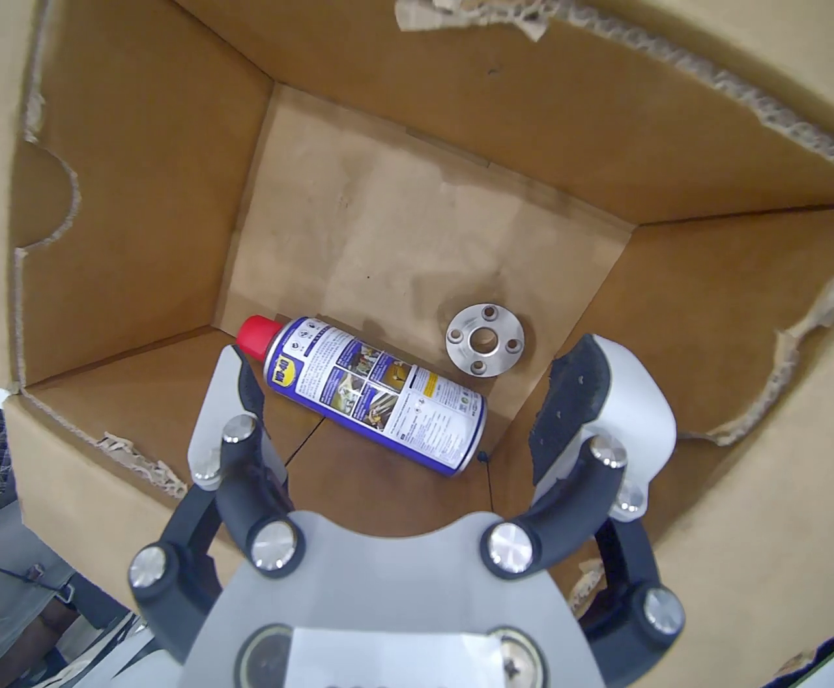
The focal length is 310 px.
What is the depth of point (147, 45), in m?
0.14
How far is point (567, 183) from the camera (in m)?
0.19
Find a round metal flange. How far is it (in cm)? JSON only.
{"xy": [483, 338], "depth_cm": 24.2}
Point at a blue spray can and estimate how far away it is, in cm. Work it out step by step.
Pixel: (373, 393)
Edges: (242, 330), (478, 442)
Span in the image = sqrt((478 - 242)^2 + (442 - 330)^2) = 261 px
True span ≈ 19.2 cm
Depth = focal length * true span / span in the image = 310 * 19.2 / 261 = 22.8 cm
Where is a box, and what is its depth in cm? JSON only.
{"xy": [423, 215], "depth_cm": 23.6}
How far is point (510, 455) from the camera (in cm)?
24.0
